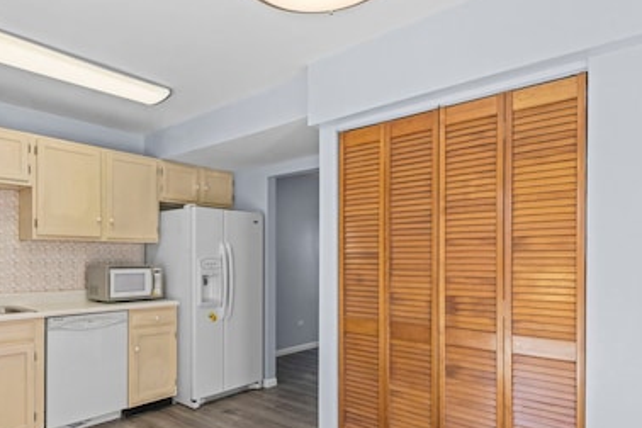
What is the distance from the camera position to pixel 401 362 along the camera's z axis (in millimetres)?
2582

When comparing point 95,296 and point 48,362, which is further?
point 95,296

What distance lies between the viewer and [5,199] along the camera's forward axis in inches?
132

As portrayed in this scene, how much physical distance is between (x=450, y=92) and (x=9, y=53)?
2427mm

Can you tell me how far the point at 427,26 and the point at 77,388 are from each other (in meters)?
3.25

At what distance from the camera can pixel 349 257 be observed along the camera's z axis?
2.87 metres

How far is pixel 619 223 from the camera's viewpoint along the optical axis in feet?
6.69

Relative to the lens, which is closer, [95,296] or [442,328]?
[442,328]

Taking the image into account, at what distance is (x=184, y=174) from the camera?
4.28 metres

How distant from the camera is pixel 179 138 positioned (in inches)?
161

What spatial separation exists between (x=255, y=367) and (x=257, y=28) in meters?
3.03

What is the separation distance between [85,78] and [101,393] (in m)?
2.26

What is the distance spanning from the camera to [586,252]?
6.89ft

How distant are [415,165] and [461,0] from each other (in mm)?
793

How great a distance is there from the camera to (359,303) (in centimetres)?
280

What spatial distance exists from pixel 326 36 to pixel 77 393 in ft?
9.65

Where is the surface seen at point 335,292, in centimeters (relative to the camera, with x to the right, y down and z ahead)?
(8, 51, 291)

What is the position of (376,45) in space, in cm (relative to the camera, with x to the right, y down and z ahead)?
(28, -91, 275)

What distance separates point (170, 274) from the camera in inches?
158

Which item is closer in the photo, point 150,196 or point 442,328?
point 442,328

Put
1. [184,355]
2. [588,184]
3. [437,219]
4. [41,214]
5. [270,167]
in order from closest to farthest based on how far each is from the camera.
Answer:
[588,184], [437,219], [41,214], [184,355], [270,167]

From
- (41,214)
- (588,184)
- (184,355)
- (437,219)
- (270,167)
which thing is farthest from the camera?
(270,167)

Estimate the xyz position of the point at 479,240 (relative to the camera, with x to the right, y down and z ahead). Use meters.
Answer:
(0.76, 0.14, 2.38)
